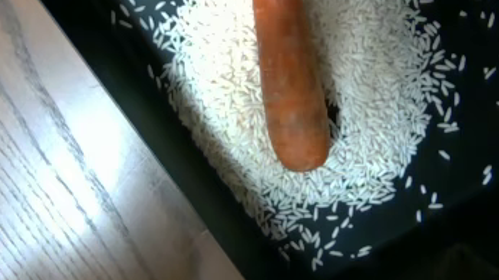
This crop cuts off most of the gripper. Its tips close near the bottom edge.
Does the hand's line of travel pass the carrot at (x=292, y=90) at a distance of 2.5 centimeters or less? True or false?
False.
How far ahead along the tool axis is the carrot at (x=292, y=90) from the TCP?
~121 millimeters.
